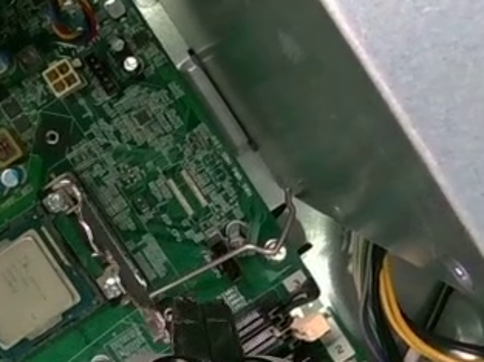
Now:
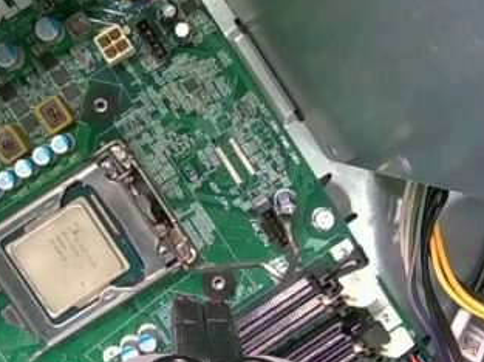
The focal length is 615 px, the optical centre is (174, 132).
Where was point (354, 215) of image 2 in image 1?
[309, 245]
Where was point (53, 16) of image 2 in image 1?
[3, 50]
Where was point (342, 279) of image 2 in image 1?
[293, 311]
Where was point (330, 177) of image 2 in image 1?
[284, 207]
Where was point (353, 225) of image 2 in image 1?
[306, 255]
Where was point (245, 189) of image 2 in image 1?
[197, 221]
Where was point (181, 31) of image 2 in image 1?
[129, 65]
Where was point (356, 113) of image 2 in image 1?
[293, 155]
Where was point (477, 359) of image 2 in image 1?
out of view
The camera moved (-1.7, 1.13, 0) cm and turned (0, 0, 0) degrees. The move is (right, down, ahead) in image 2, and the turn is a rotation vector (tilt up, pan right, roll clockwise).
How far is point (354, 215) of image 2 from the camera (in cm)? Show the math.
Match in image 1: (309, 245)
Lens distortion: small
Corrected for the turn = (309, 245) rotated by (0, 0, 0) degrees = (309, 245)
Parallax in x = 309 - 354 = -45 px
Pixels from centre = 309 - 174 = 135 px
Depth = (focal length · move right - pixels from centre · move ahead) / parallax = (615 · (-1.7) - 135 · 0) / (-45) = (-1045.5 - 0) / (-45) = -1045.5 / (-45) = 23.2 cm
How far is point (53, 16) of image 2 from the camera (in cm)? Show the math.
Match in image 1: (3, 50)
Lens distortion: small
Corrected for the turn = (3, 50) rotated by (0, 0, 0) degrees = (3, 50)
Parallax in x = 3 - 53 = -50 px
Pixels from centre = 3 - 174 = -171 px
Depth = (focal length · move right - pixels from centre · move ahead) / parallax = (615 · (-1.7) - (-171) · 0) / (-50) = (-1045.5 - 0) / (-50) = -1045.5 / (-50) = 20.9 cm
